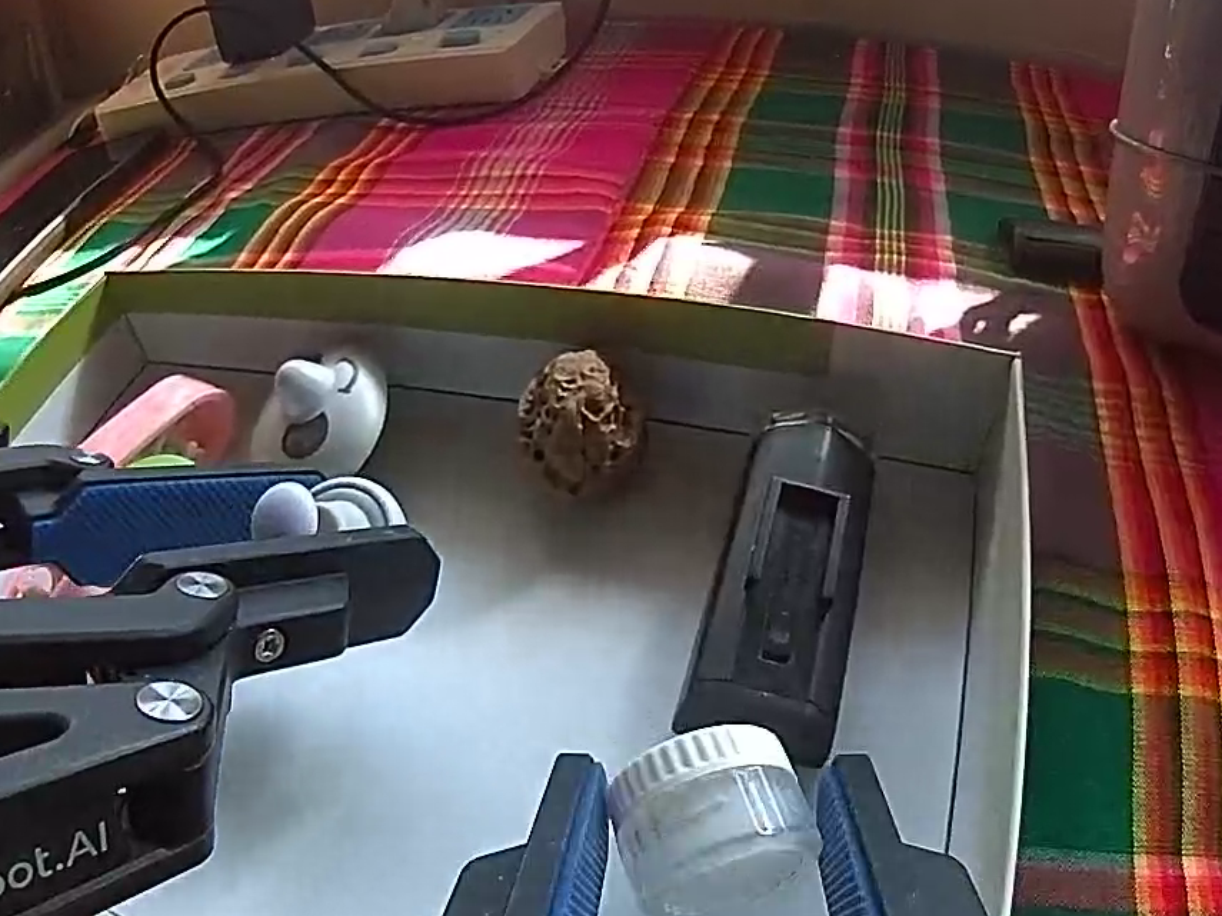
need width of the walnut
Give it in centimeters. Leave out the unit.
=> 2
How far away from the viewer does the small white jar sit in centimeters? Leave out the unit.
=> 11
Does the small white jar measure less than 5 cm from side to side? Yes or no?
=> Yes
